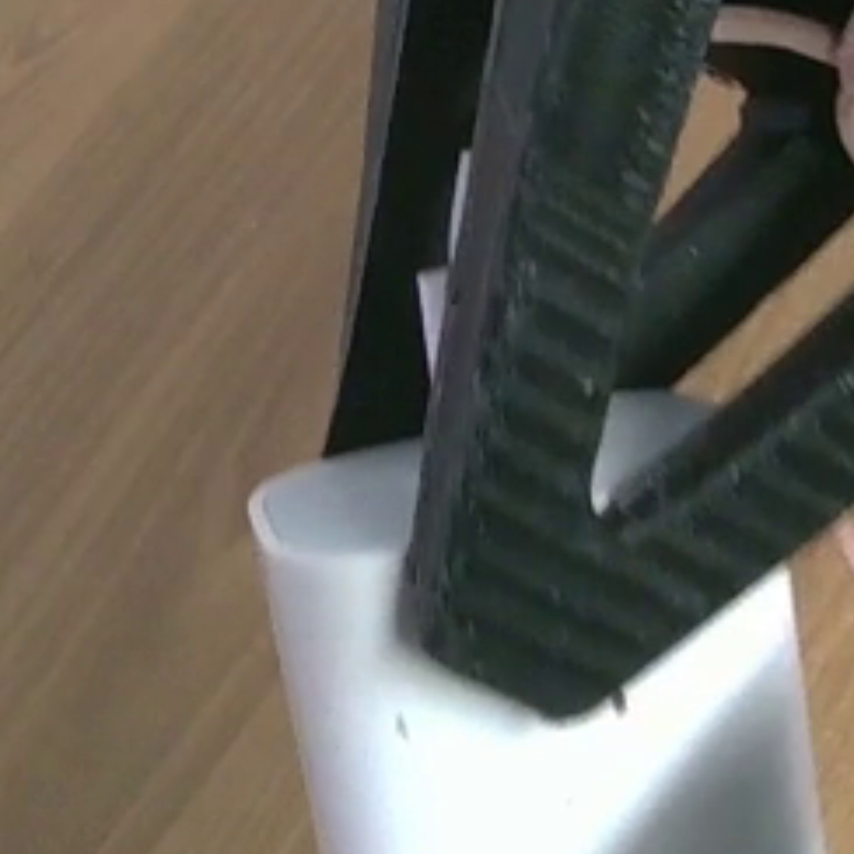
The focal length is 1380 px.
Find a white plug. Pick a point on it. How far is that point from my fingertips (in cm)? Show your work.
Where the fingertips would meet: pixel (425, 755), depth: about 9.5 cm
White plug: pixel (579, 827), depth: about 10.3 cm
Ahead = object depth - fingertip depth = 10.3 - 9.5 = 0.8 cm
Right of the fingertips: about 1.2 cm
Down from the fingertips: about 0.8 cm
Total distance = sqrt(ahead^2 + right^2 + down^2) = sqrt(0.8^2 + 1.2^2 + 0.8^2) = 1.6 cm
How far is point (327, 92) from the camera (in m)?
0.397
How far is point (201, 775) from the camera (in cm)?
29.9
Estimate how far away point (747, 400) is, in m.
0.096
